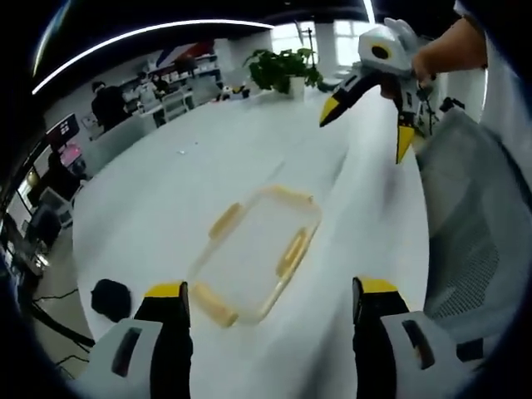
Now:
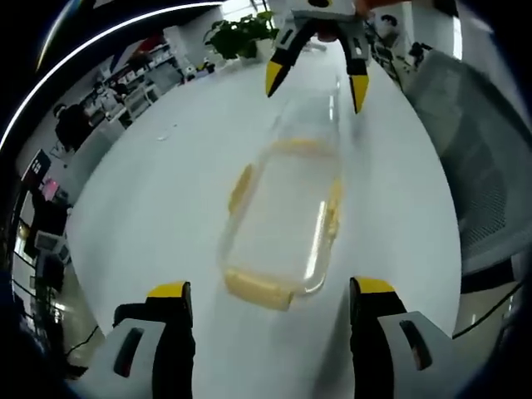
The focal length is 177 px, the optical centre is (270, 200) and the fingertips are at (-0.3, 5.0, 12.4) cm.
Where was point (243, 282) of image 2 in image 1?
[202, 296]
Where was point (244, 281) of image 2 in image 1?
[203, 296]
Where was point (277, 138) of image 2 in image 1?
[272, 183]
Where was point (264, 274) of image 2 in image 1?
[219, 294]
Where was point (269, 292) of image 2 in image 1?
[218, 309]
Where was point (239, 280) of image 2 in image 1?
[200, 294]
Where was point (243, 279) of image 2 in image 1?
[203, 294]
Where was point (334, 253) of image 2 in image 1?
[286, 293]
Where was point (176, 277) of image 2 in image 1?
[164, 278]
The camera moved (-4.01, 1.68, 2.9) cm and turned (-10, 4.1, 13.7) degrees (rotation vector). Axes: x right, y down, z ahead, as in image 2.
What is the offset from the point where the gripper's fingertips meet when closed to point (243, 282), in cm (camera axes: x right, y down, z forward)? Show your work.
In image 1: (202, 296)
Lens distortion: too large to triangulate
Depth by eye ≈ 15.1 cm
Right of the camera ≈ -2.6 cm
Down from the camera ≈ 7.6 cm
From the fingertips = (right, down, depth) - fingertips = (-2.6, 7.6, 15.1) - (-0.3, 5.0, 12.4) = (-2.3, 2.6, 2.7) cm
Would the fingertips close on that exact spot? no
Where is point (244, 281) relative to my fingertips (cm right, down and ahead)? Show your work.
In image 1: (203, 296)
Lens distortion: too large to triangulate
Depth by eye ≈ 15.1 cm
Right of the camera ≈ -2.4 cm
Down from the camera ≈ 7.5 cm
From the fingertips = (right, down, depth) - fingertips = (-2.4, 7.5, 15.1) - (-0.3, 5.0, 12.4) = (-2.1, 2.5, 2.7) cm
Would the fingertips close on that exact spot? no
